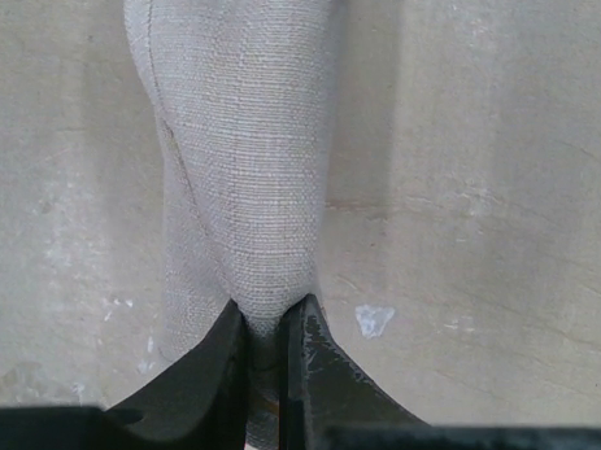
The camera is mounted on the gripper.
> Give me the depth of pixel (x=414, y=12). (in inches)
Around 8.6 inches.
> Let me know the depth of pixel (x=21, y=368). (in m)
Maybe 0.240 meters.
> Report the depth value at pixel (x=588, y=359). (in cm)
Depth: 26.1 centimeters.
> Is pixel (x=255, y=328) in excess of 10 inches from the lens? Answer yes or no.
no
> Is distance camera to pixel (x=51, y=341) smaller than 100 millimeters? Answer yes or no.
no
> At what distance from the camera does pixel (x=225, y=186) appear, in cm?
Close to 12.9 centimeters.
